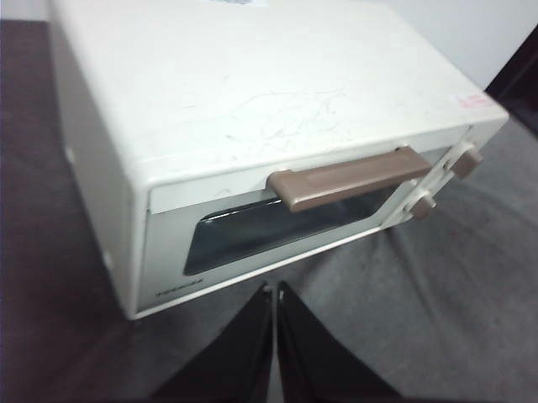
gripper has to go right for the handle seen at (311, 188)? yes
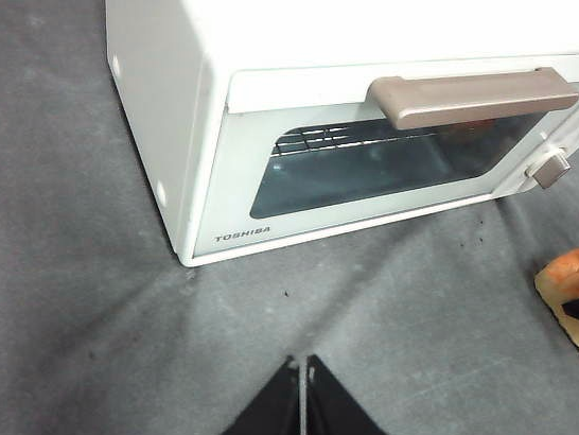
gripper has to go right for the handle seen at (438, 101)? yes
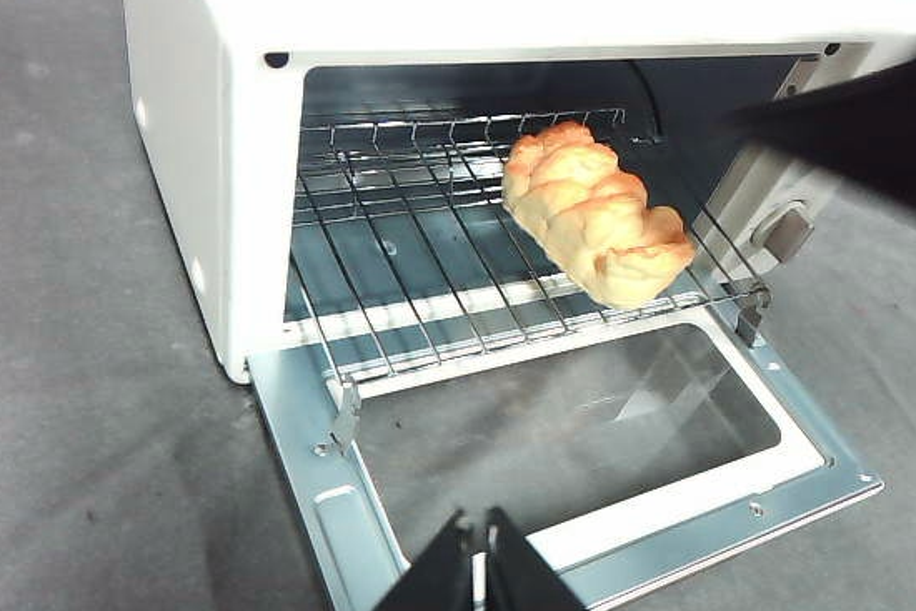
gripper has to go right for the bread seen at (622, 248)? yes
